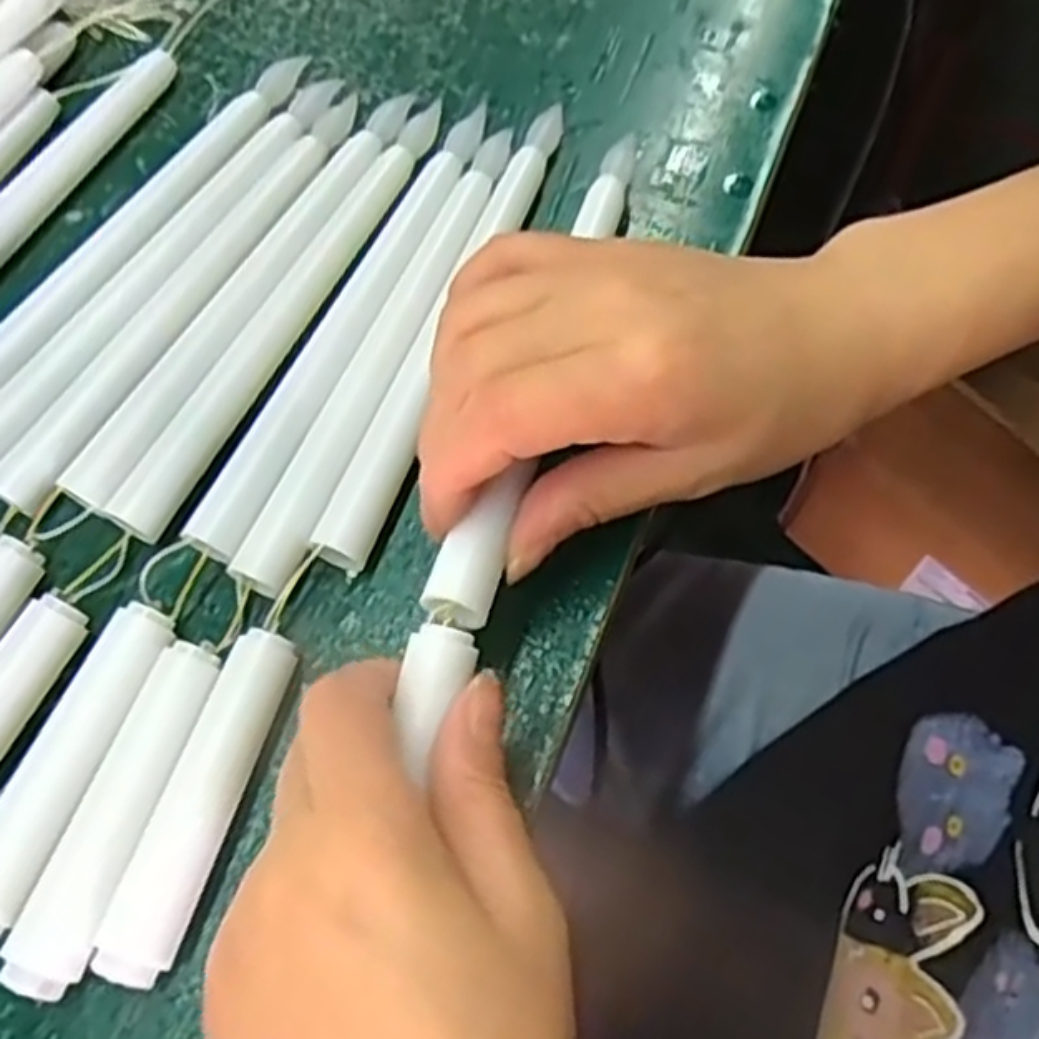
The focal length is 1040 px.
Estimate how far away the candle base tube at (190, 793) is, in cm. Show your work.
Edges: (270, 633), (119, 984)
Actual size ≈ 9.7 cm
Apparent size = √((270 − 119)² + (984 − 633)²) = 382 px
Distance = focal length × actual size ÷ apparent size = 1040 × 9.7 ÷ 382 = 26.4 cm
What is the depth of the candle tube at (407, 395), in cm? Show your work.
Edges: (561, 107), (330, 562)
Actual size ≈ 15.4 cm
Apparent size = √((561 − 330)² + (562 − 107)²) = 510 px
Distance = focal length × actual size ÷ apparent size = 1040 × 15.4 ÷ 510 = 31.4 cm
